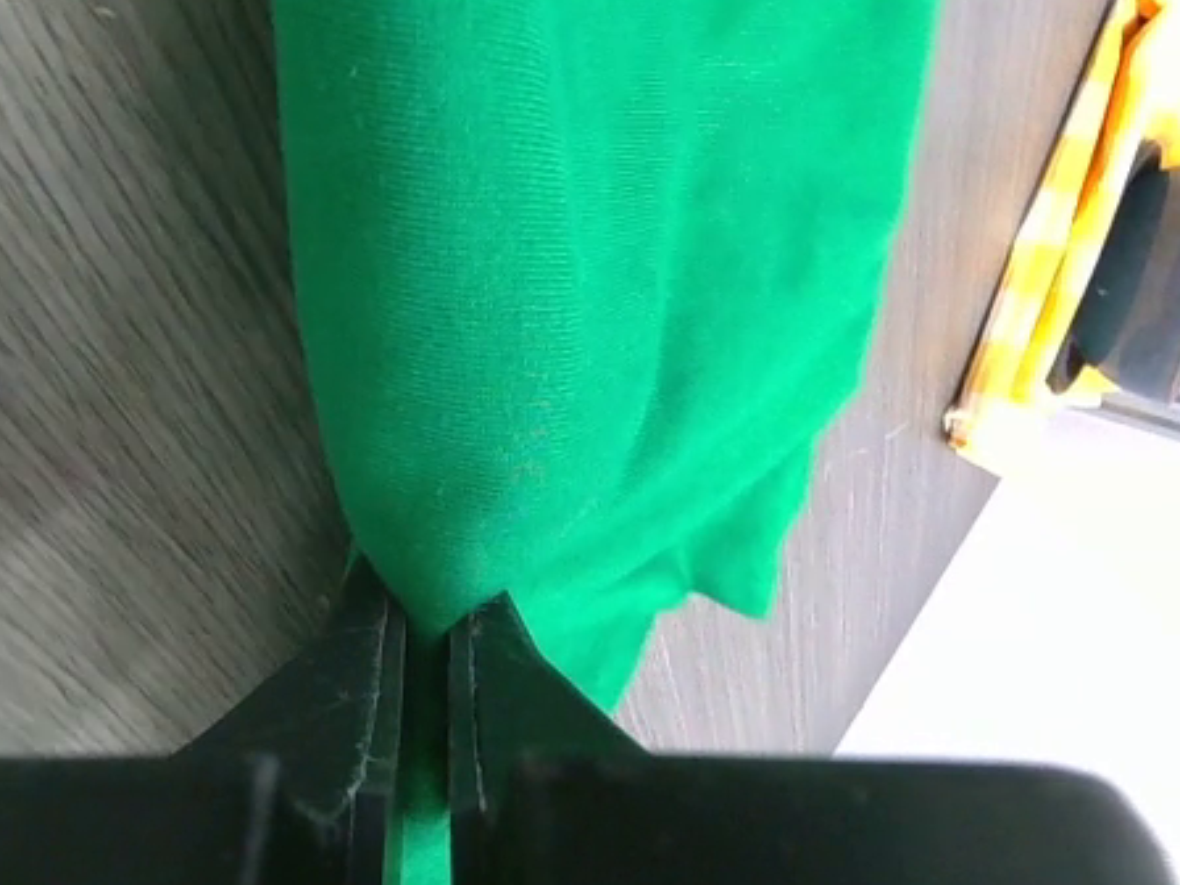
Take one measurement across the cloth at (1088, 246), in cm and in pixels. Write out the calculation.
Actual size ≈ 21.3 cm
Edges: (1001, 472), (1157, 67)
Size in the image = √((1157 − 1001)² + (472 − 67)²) = 434 px
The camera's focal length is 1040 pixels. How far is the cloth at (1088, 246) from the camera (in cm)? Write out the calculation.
Distance = focal length × actual size ÷ size in the image = 1040 × 21.3 ÷ 434 = 51.0 cm
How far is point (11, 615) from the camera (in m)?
0.155
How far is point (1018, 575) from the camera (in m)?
0.703
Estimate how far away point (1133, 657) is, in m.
0.648
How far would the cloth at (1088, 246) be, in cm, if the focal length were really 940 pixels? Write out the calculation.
Distance = focal length × actual size ÷ size in the image = 940 × 21.3 ÷ 434 = 46.1 cm
